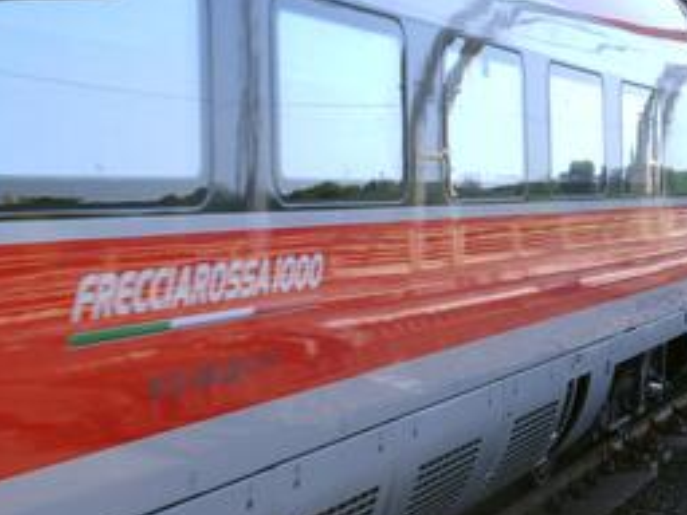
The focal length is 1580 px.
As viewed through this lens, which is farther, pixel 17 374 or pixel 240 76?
pixel 240 76

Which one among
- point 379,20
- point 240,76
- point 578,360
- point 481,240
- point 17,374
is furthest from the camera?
point 578,360

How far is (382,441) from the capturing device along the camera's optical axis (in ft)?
18.4

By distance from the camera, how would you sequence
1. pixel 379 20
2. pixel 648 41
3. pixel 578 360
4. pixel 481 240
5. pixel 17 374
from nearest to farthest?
1. pixel 17 374
2. pixel 379 20
3. pixel 481 240
4. pixel 578 360
5. pixel 648 41

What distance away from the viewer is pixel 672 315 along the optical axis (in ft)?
35.2

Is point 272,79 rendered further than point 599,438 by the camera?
No

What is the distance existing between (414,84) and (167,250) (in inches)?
79.7

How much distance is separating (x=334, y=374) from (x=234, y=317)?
707 millimetres

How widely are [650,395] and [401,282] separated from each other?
5.74 m

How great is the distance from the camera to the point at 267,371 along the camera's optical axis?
4662 mm

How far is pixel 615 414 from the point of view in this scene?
34.4ft

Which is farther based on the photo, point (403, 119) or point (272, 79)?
point (403, 119)

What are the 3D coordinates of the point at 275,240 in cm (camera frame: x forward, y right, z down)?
(474, -20, -5)

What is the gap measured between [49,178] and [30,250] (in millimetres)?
199

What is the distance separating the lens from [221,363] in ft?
14.4

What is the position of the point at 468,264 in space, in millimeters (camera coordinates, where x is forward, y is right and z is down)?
(6464, 505, 29)

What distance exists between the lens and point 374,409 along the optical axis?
549 cm

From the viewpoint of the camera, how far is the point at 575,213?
27.0 ft

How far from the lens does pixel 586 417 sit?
9038 millimetres

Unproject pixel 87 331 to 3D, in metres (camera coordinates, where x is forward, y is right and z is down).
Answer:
(3.82, -0.58, 0.16)

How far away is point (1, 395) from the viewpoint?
3.52m

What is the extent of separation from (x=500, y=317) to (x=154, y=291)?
9.90 ft

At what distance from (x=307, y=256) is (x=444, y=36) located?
5.52ft
